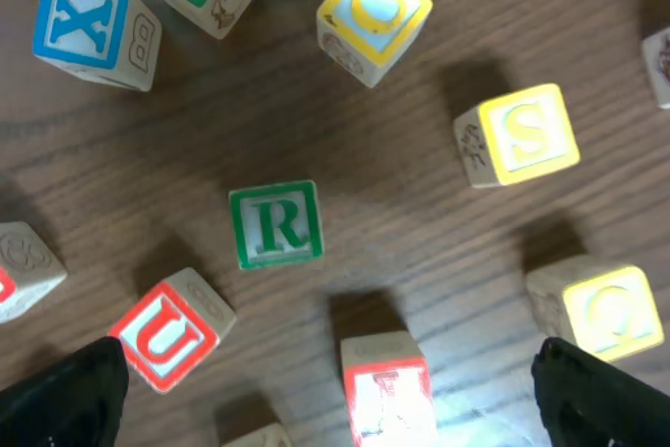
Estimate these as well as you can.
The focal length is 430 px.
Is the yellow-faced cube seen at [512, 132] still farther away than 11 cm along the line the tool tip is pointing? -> nope
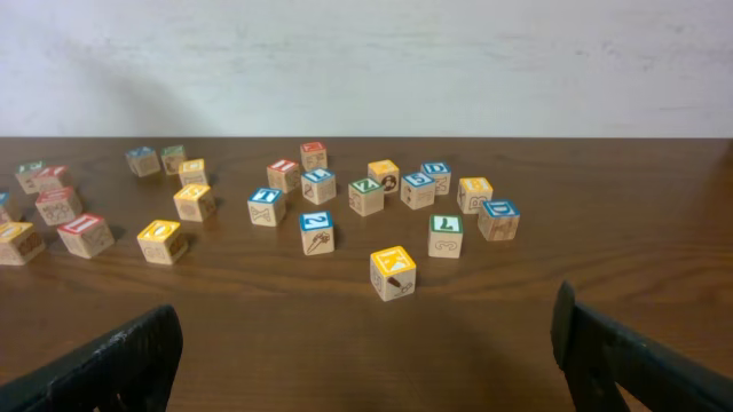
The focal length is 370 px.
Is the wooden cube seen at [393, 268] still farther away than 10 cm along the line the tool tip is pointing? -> yep
